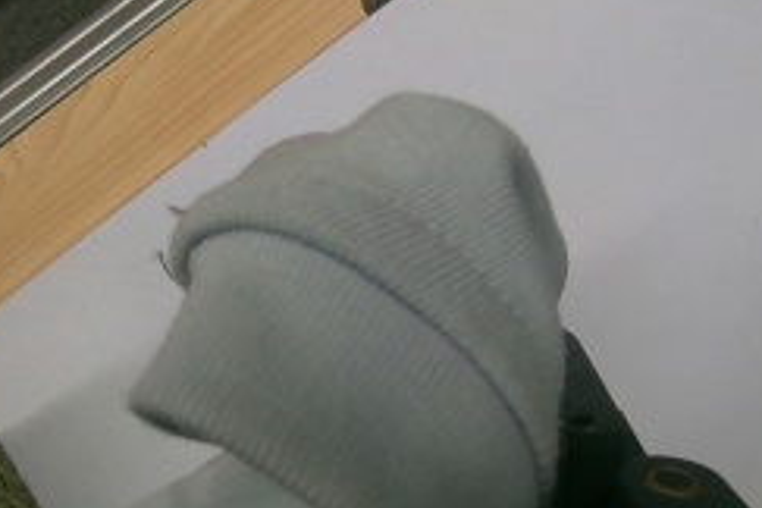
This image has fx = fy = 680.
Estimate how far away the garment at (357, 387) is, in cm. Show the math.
Physical size ≈ 4.6 cm
Endpoints: (154, 358), (557, 416)
Apparent size = √((557 - 154)² + (416 - 358)²) = 407 px
Depth = focal length · physical size / apparent size = 680 · 4.6 / 407 = 7.7 cm
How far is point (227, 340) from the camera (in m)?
0.070
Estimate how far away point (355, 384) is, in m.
0.070
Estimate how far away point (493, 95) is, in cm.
35.6
